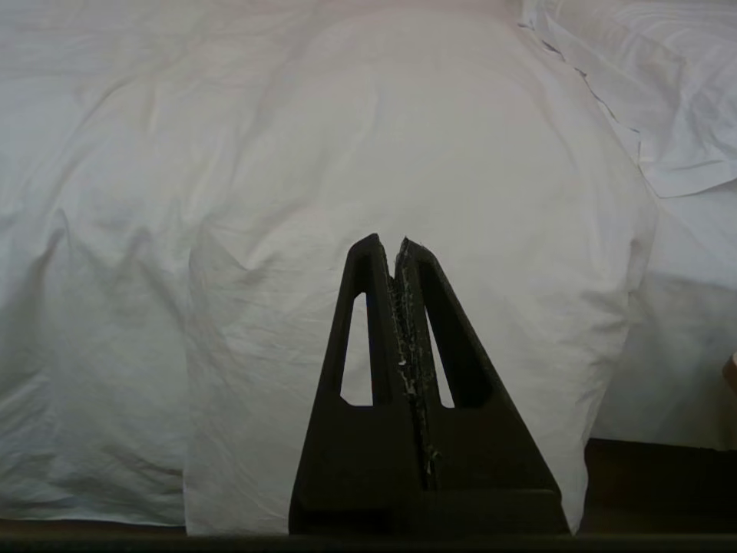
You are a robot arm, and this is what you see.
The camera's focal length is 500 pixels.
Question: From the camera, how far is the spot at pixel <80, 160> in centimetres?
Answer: Approximately 47.9 cm.

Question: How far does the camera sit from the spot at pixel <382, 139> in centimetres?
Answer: Approximately 46.6 cm.

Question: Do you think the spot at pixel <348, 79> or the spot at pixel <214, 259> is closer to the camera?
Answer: The spot at pixel <214, 259>.

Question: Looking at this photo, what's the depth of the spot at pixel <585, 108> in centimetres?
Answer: Approximately 51.1 cm.

